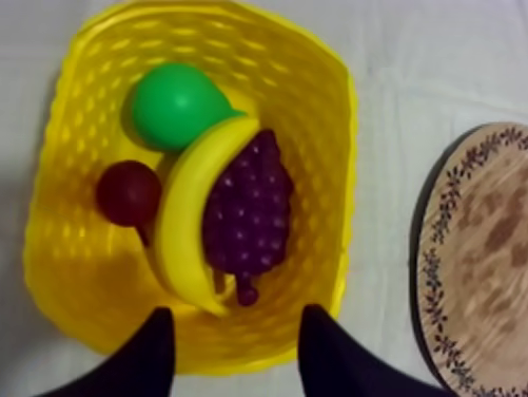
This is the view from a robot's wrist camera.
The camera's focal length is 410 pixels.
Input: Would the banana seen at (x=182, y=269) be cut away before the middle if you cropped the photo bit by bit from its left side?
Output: yes
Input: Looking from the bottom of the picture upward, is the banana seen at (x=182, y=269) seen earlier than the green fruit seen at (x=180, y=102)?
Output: yes
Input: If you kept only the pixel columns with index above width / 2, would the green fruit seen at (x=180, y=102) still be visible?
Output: no
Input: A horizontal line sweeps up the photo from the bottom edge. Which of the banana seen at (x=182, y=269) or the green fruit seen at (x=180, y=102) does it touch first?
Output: the banana
